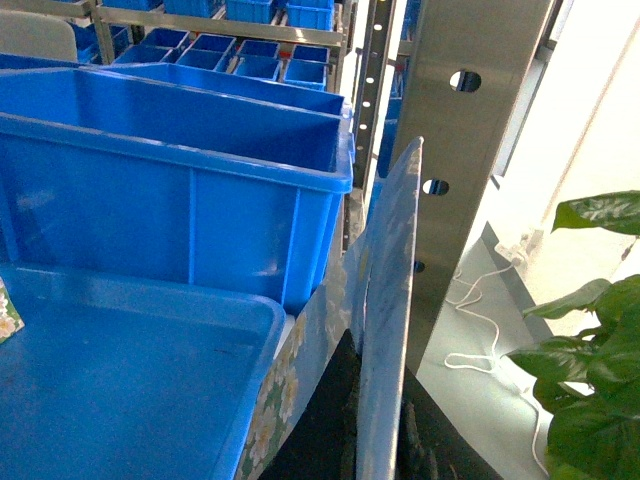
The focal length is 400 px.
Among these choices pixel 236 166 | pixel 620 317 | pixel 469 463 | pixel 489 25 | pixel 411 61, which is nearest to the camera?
pixel 469 463

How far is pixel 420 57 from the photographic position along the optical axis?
0.539 ft

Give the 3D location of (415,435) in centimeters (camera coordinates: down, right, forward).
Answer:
(3.1, 1.5, 6.6)

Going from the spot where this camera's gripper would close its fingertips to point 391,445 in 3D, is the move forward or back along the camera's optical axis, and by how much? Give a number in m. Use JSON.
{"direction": "back", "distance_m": 0.037}

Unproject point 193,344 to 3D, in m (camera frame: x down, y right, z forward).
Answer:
(0.094, -0.130, 0.386)

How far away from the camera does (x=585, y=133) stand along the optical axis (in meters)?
1.27

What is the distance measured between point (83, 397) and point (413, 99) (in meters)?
0.34

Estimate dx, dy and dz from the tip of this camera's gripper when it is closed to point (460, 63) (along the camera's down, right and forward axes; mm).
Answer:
(-99, 46, 62)

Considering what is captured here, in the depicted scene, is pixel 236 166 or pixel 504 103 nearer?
pixel 504 103

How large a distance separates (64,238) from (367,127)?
0.61 meters

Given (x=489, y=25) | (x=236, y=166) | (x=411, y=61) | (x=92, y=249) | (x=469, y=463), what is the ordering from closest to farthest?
(x=469, y=463)
(x=489, y=25)
(x=411, y=61)
(x=236, y=166)
(x=92, y=249)

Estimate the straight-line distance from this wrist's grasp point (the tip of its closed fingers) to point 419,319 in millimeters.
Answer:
155

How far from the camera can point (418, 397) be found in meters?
0.07

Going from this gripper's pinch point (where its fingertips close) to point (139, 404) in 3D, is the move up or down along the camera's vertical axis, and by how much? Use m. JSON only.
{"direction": "down", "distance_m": 0.104}

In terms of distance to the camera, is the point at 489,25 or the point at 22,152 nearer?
the point at 489,25

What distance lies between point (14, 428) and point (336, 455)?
0.34 metres

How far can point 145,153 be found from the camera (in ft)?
1.16

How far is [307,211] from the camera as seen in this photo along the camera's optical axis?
0.38 m

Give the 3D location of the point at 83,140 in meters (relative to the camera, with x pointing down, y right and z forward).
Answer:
(-0.096, -0.216, 0.352)

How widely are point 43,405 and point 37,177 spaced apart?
0.21 metres

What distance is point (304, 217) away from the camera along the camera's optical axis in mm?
382

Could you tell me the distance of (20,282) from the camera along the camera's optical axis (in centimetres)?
41.9

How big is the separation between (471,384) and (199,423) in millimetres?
1200

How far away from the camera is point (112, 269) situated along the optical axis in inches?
16.73

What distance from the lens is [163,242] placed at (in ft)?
1.32

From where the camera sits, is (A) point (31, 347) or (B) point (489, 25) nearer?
(B) point (489, 25)

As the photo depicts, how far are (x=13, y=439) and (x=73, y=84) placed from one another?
56.9cm
